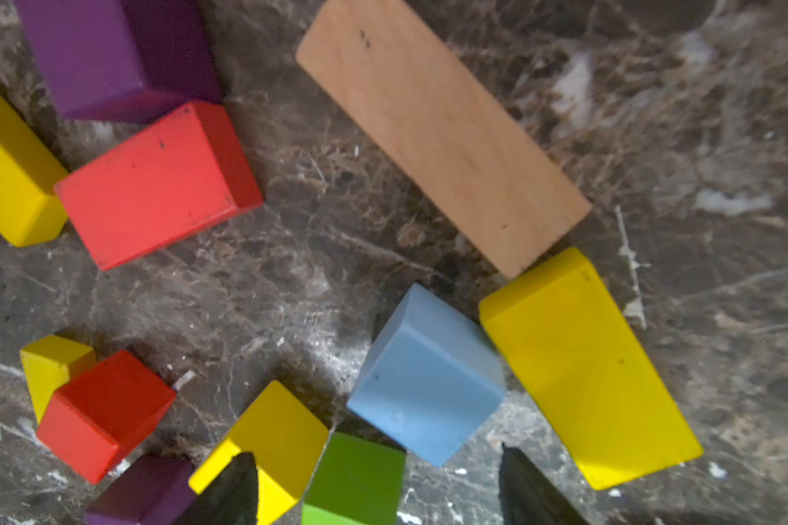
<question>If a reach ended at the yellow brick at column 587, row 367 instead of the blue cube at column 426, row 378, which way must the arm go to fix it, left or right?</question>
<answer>left</answer>
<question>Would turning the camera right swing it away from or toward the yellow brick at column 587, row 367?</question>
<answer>toward</answer>
